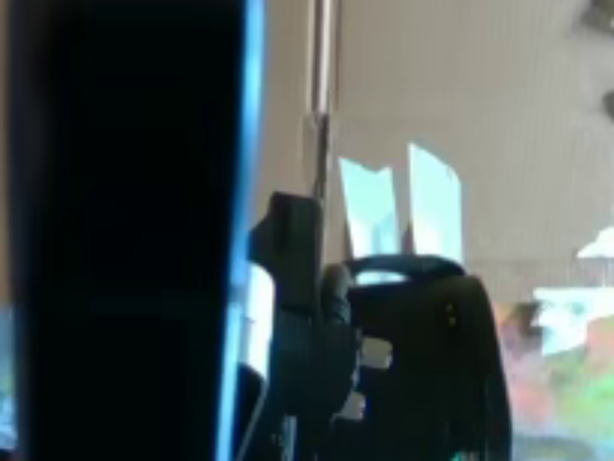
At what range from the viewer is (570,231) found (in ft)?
3.53

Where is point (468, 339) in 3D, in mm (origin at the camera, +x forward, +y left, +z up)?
(285, -42, -29)

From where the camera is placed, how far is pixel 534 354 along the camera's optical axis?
3.749 feet

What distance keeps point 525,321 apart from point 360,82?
334 millimetres

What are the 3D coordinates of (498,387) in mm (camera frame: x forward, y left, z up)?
(281, -49, -41)

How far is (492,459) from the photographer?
282 mm

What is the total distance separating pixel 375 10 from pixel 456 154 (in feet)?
0.57

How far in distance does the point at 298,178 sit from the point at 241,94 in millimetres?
957

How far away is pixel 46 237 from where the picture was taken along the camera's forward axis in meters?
0.05

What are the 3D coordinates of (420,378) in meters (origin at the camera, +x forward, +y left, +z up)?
(0.283, -0.029, -0.040)

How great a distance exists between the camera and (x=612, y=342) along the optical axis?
1148mm

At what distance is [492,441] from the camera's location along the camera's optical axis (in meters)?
0.28

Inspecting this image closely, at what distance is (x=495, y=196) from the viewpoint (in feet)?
3.43

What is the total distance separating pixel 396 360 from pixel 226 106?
0.786ft

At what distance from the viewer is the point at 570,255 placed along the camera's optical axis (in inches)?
42.93

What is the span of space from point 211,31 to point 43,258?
0.049 feet

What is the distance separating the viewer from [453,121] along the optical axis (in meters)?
1.00
